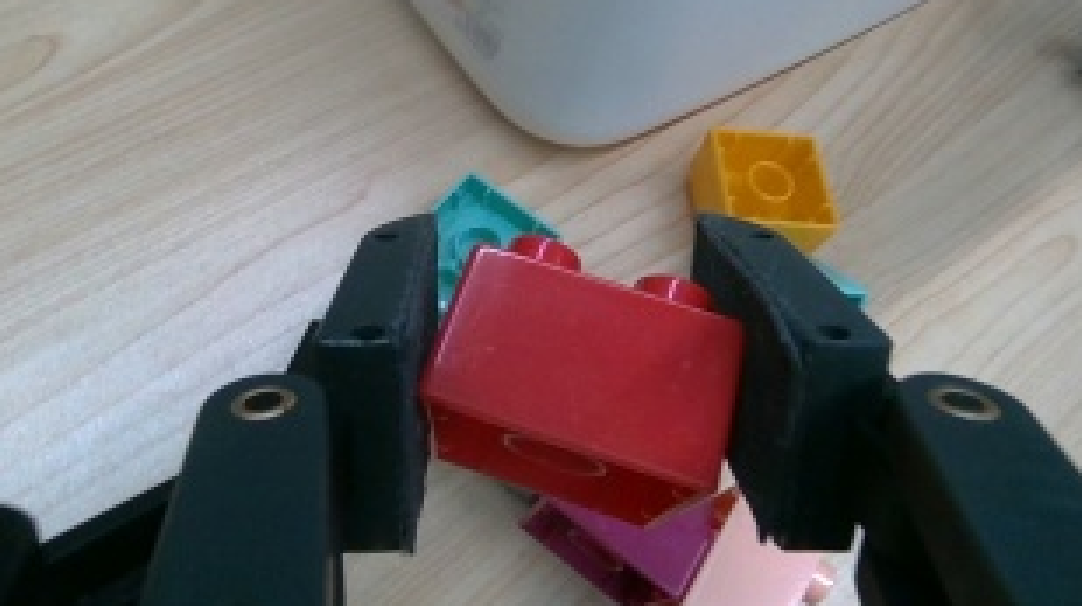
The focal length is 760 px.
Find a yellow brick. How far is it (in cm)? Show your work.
Pixel: (768, 183)
Edges: (698, 154), (836, 203)
Span in the image = √((836 - 698)² + (203 - 154)²) = 146 px
Real span ≈ 3.9 cm
Depth = focal length · real span / span in the image = 760 · 3.9 / 146 = 20.3 cm
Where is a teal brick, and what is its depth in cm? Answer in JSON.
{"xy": [481, 215], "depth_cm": 20.7}
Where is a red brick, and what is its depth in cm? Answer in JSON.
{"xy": [579, 373], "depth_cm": 8.4}
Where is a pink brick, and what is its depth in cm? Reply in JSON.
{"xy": [744, 597], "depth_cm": 14.5}
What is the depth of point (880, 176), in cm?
24.6
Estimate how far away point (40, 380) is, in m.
0.17
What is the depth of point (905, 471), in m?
0.07
